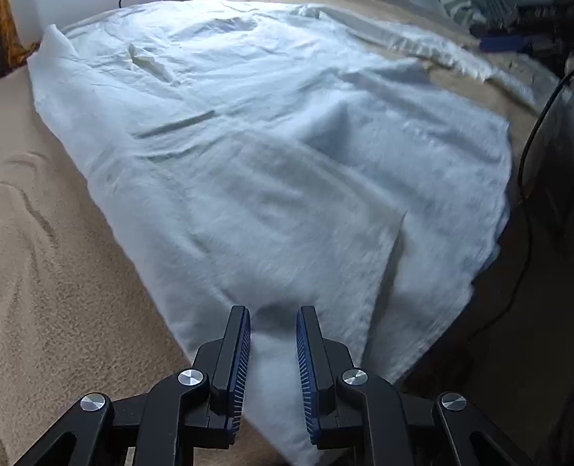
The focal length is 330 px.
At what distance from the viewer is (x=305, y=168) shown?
0.177m

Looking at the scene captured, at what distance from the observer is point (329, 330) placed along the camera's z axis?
13.2 centimetres

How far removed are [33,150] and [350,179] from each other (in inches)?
9.88

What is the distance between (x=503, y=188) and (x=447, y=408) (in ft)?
0.638

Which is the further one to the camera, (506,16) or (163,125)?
(506,16)

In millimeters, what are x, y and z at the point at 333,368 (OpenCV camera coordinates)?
(13, 38, 86)

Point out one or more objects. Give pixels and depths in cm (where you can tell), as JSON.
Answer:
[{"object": "white shirt", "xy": [271, 135], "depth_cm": 19.0}, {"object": "black cable", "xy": [533, 134]}]

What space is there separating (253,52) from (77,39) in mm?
285

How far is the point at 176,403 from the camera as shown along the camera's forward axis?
0.218 ft

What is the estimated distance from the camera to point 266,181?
17.1 cm

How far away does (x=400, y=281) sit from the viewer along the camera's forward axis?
0.489 feet

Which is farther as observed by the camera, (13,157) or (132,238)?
(13,157)

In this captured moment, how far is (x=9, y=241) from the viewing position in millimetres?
153

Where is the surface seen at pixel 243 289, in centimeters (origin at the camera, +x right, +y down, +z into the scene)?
(-1.8, 2.4, 13.5)

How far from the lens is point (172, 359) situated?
0.128m

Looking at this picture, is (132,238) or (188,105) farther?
(188,105)

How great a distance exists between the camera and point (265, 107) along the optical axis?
0.747ft

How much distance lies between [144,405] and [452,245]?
0.542 ft
